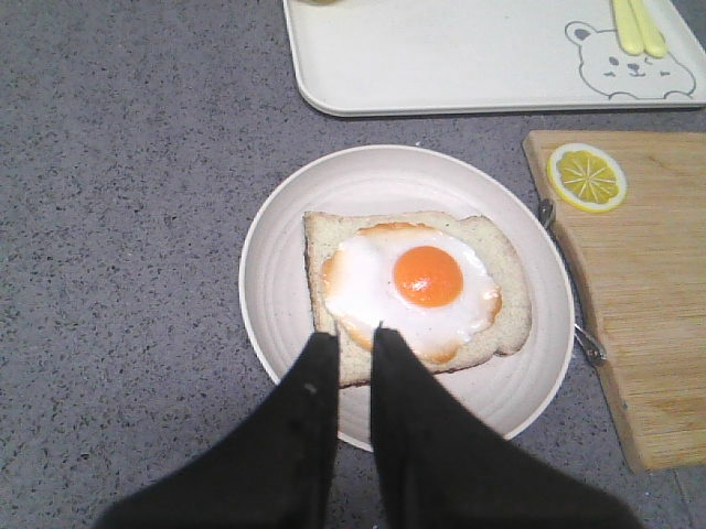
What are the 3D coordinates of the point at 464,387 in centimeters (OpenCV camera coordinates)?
(6.4, 8.5, 31.2)

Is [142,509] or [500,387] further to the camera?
[500,387]

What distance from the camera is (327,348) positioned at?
10.8 centimetres

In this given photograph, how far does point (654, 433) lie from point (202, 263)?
277 mm

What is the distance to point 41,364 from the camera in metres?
0.28

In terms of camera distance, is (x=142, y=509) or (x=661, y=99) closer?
(x=142, y=509)

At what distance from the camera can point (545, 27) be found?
1.634 feet

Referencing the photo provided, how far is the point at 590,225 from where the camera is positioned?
37.4 centimetres

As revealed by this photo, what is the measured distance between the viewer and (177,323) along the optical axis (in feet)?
1.01

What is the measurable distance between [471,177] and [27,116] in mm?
298

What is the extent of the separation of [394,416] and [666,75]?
0.52 meters

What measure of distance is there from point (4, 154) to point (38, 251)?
0.251 feet

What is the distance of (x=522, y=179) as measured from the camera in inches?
15.91

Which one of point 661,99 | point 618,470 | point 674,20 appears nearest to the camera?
point 618,470

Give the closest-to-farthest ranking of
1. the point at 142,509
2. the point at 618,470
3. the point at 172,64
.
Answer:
the point at 142,509 < the point at 618,470 < the point at 172,64

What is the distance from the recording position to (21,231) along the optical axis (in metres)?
0.32

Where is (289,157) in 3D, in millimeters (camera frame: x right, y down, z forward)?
(-45, -58, 379)

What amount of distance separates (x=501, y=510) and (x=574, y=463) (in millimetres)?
280

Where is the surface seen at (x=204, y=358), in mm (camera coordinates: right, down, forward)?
(-82, 66, 299)

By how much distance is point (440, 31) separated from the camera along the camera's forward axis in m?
0.47

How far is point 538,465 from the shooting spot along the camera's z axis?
0.07 meters

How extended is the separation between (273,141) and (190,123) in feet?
0.19
